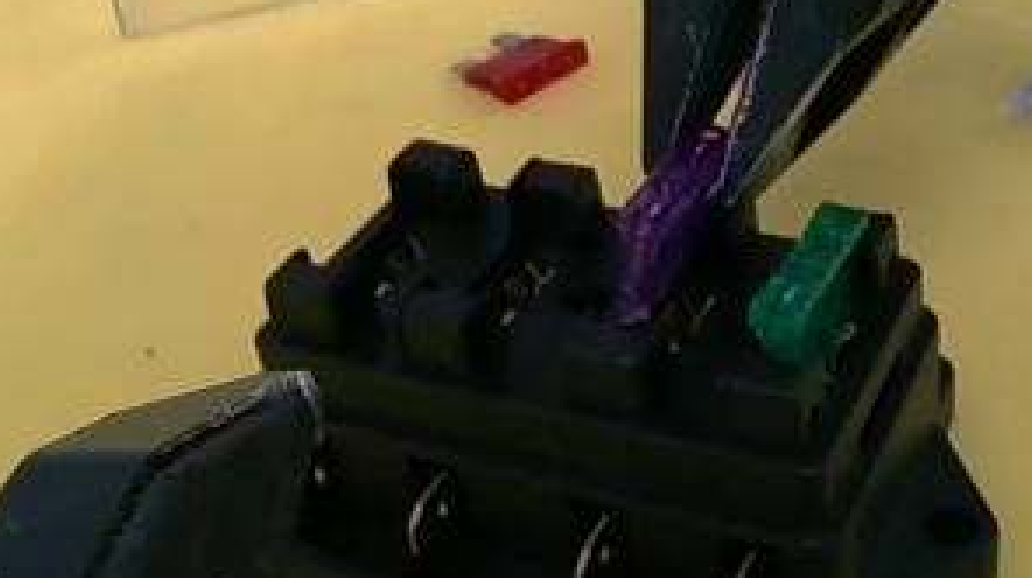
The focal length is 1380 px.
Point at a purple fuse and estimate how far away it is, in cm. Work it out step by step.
Location: (666, 218)
Endpoints: (616, 301), (713, 131)
Size in pixels = sqrt((713 - 616)^2 + (301 - 131)^2) = 196 px
Actual size ≈ 1.9 cm
Depth = focal length * actual size / size in pixels = 1380 * 1.9 / 196 = 13.4 cm
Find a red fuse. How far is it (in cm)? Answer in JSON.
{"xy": [526, 68], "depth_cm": 23.7}
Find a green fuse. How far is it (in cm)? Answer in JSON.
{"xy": [806, 306], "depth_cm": 12.3}
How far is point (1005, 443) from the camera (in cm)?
15.2
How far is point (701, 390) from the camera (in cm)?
12.6
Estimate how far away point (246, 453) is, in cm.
8.7
